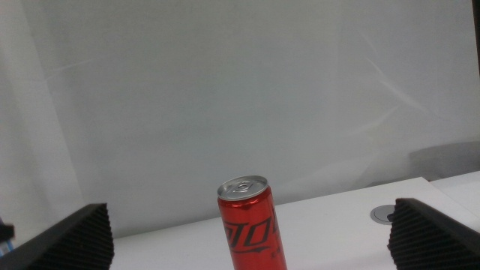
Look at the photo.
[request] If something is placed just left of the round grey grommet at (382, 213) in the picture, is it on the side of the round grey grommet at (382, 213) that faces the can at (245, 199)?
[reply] Yes.
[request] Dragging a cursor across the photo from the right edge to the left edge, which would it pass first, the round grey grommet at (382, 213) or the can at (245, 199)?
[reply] The round grey grommet.
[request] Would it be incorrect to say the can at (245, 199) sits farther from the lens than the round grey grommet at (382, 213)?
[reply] Yes.
